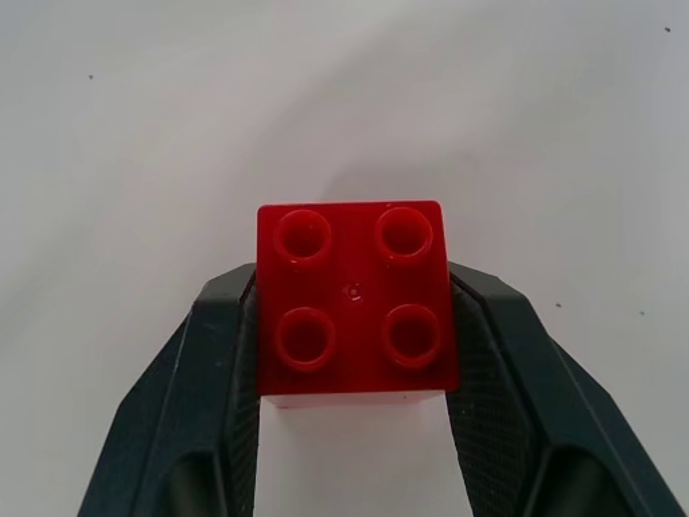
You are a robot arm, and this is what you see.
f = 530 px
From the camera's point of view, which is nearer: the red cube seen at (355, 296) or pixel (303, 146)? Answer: the red cube seen at (355, 296)
